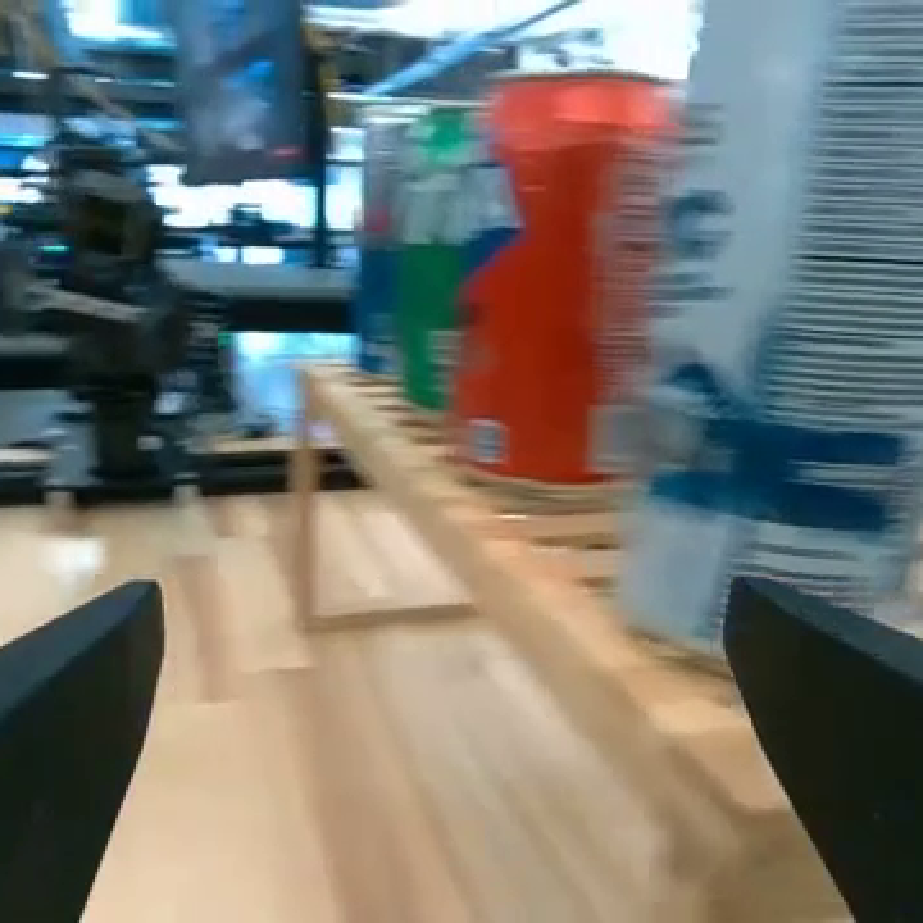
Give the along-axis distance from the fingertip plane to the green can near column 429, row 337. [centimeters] It's 23.3cm.
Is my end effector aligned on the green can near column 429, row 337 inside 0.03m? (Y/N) Y
